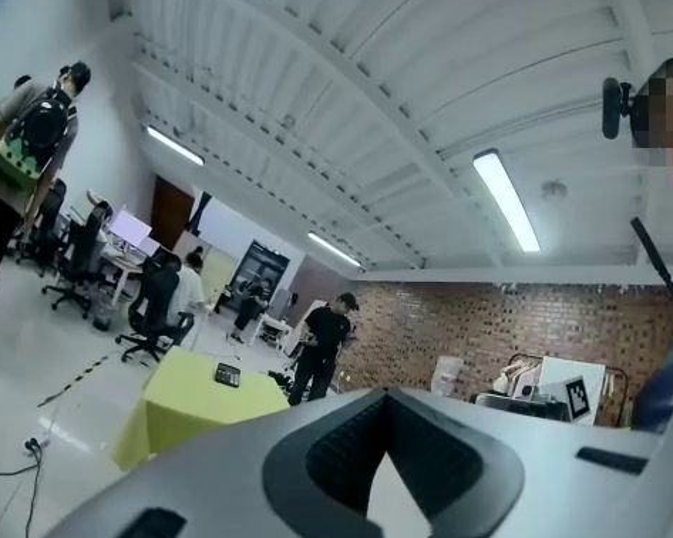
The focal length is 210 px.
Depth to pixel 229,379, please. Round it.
~95 cm

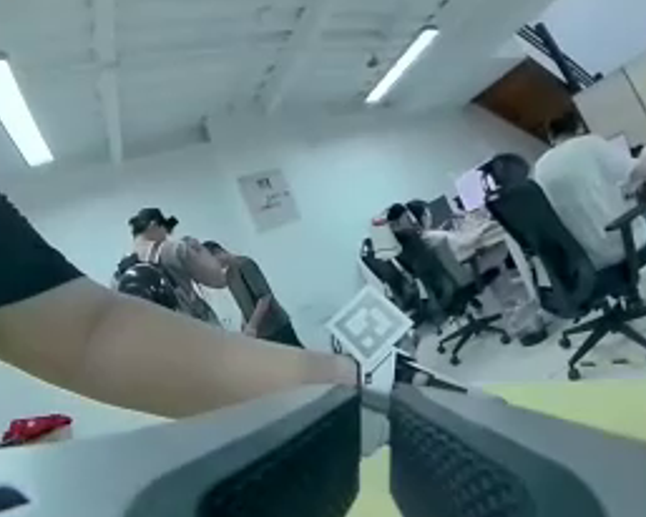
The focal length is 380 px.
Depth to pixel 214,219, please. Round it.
~359 cm

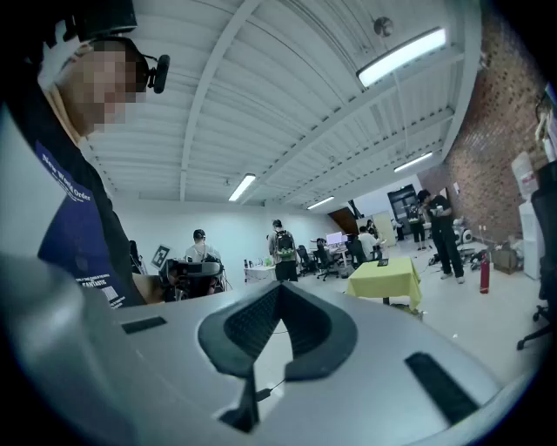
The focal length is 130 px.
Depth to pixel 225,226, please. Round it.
~364 cm

